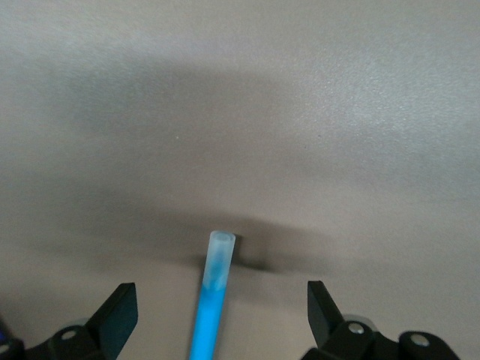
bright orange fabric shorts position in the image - Not in the image
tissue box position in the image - Not in this picture
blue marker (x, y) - column 211, row 296
